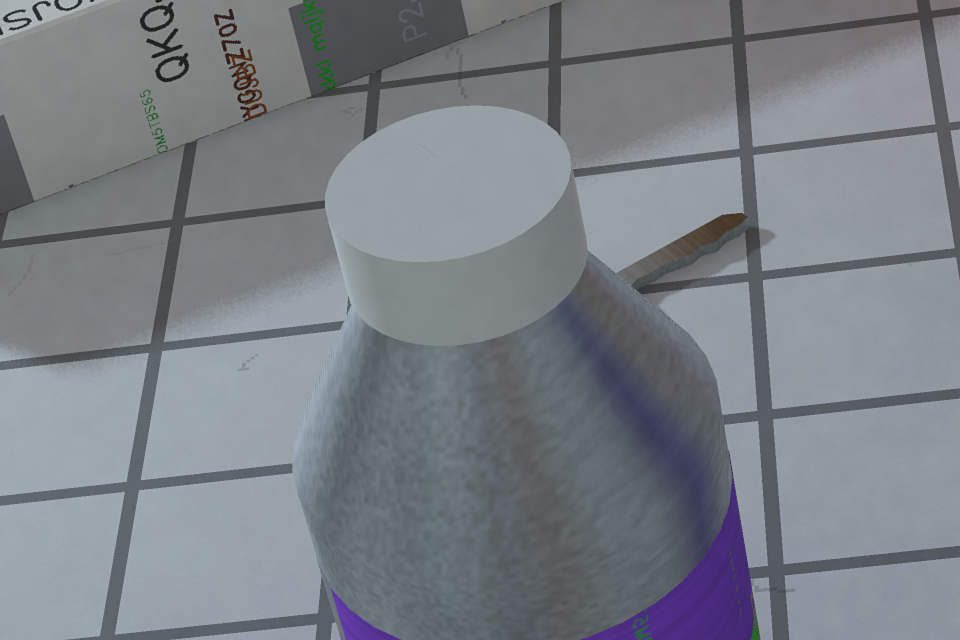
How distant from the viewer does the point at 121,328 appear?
54.9cm

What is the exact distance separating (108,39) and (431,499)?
0.790ft

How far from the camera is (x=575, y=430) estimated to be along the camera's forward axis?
0.350m

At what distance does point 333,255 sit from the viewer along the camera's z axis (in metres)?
0.555

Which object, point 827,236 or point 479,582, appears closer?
point 479,582

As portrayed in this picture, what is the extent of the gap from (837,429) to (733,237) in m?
0.056

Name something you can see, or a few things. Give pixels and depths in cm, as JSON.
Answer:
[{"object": "bottle", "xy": [508, 411], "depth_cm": 34.8}]

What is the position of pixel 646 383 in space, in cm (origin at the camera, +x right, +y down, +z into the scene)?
(2.0, 0.8, 35.7)

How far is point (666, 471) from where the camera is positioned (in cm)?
35.6

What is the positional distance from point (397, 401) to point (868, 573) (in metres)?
0.140

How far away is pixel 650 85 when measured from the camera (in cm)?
57.8

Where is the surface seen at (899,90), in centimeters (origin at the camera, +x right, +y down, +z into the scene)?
(8.1, -4.4, 56.2)

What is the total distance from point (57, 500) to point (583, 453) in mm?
187

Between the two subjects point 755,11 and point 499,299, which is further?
point 755,11

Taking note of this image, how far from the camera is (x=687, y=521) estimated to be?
36.0 cm

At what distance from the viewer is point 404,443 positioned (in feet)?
1.154

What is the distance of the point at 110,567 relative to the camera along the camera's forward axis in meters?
0.499

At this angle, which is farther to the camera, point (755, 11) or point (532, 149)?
point (755, 11)
